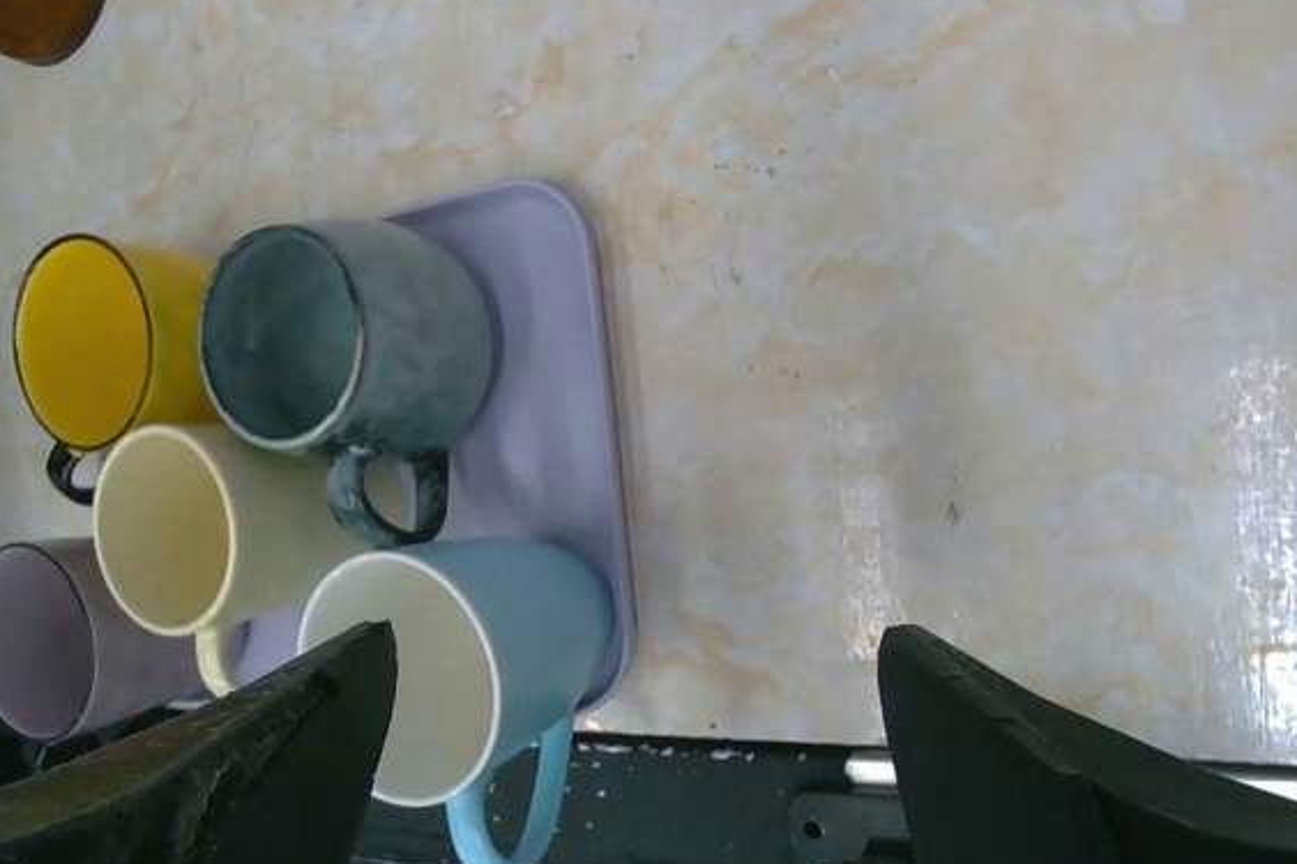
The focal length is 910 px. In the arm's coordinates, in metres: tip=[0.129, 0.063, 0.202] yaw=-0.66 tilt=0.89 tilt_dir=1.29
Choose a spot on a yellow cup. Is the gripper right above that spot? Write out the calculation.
Yellow cup: at (109, 314)
Spot straight below the gripper: (868, 518)
Error right in the image ≈ -0.324 m
Error up in the image ≈ 0.081 m
Image right, in the arm's axes = (cos(yaw), sin(yaw)) = (cos(-0.66), sin(-0.66)) = (0.790, -0.613)
Image up, in the arm's axes = (-sin(yaw), cos(yaw)) = (0.613, 0.790)
Move = error right × image right + error up × image up = -0.324 × (0.790, -0.613) + 0.081 × (0.613, 0.790) = (-0.206, 0.263) m
Goal = tip + move = (0.129, 0.063) + (-0.206, 0.263) = (-0.077, 0.326) m
Distance to move = √((-0.206)² + 0.263²) = 0.334 m
Lined up (within 0.02 m)? 0.334 ≥ 0.02, so no
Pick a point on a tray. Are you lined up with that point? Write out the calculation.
Tray: at (533, 471)
Spot straight below the gripper: (868, 518)
Error right in the image ≈ -0.140 m
Error up in the image ≈ 0.014 m
Image right, in the arm's axes = (cos(yaw), sin(yaw)) = (cos(-0.66), sin(-0.66)) = (0.790, -0.613)
Image up, in the arm's axes = (-sin(yaw), cos(yaw)) = (0.613, 0.790)
Move = error right × image right + error up × image up = -0.140 × (0.790, -0.613) + 0.014 × (0.613, 0.790) = (-0.102, 0.097) m
Goal = tip + move = (0.129, 0.063) + (-0.102, 0.097) = (0.027, 0.160) m
Distance to move = √((-0.102)² + 0.097²) = 0.141 m
Lined up (within 0.02 m)? 0.141 ≥ 0.02, so no
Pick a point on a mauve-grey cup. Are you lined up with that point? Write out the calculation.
Mauve-grey cup: at (67, 667)
Spot straight below the gripper: (868, 518)
Error right in the image ≈ -0.355 m
Error up in the image ≈ -0.081 m
Image right, in the arm's axes = (cos(yaw), sin(yaw)) = (cos(-0.66), sin(-0.66)) = (0.790, -0.613)
Image up, in the arm's axes = (-sin(yaw), cos(yaw)) = (0.613, 0.790)
Move = error right × image right + error up × image up = -0.355 × (0.790, -0.613) + (-0.081) × (0.613, 0.790) = (-0.330, 0.154) m
Goal = tip + move = (0.129, 0.063) + (-0.330, 0.154) = (-0.201, 0.217) m
Distance to move = √((-0.330)² + 0.154²) = 0.364 m
Lined up (within 0.02 m)? 0.364 ≥ 0.02, so no
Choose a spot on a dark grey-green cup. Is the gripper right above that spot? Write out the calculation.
Dark grey-green cup: at (307, 360)
Spot straight below the gripper: (868, 518)
Error right in the image ≈ -0.223 m
Error up in the image ≈ 0.060 m
Image right, in the arm's axes = (cos(yaw), sin(yaw)) = (cos(-0.66), sin(-0.66)) = (0.790, -0.613)
Image up, in the arm's axes = (-sin(yaw), cos(yaw)) = (0.613, 0.790)
Move = error right × image right + error up × image up = -0.223 × (0.790, -0.613) + 0.060 × (0.613, 0.790) = (-0.139, 0.184) m
Goal = tip + move = (0.129, 0.063) + (-0.139, 0.184) = (-0.010, 0.247) m
Distance to move = √((-0.139)² + 0.184²) = 0.231 m
Lined up (within 0.02 m)? 0.231 ≥ 0.02, so no
